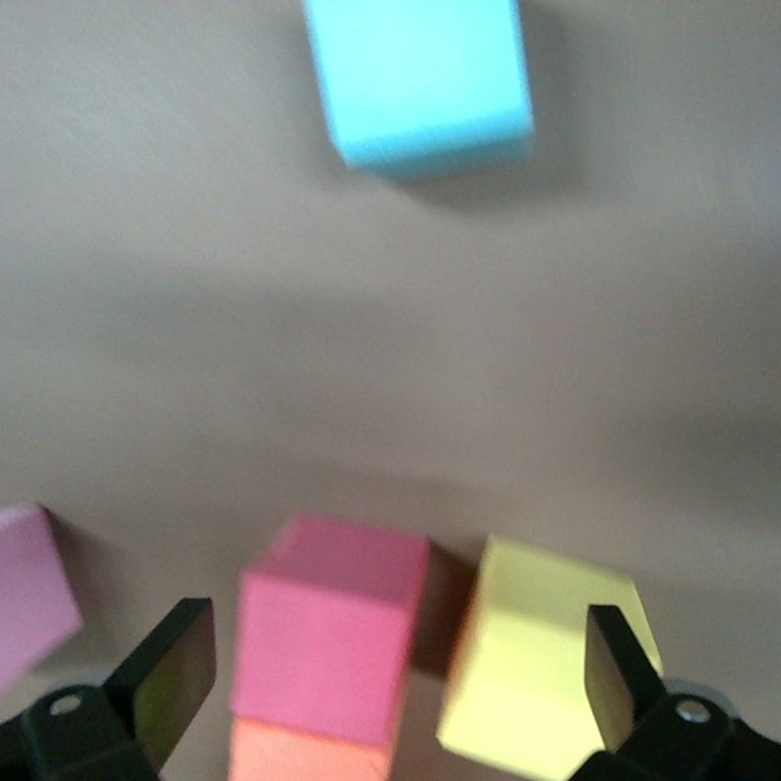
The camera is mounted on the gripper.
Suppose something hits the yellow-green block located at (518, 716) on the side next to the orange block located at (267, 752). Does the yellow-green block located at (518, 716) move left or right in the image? Right.
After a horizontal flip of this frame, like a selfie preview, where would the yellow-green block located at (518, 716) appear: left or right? Left.
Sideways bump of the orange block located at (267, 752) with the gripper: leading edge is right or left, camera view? Left.
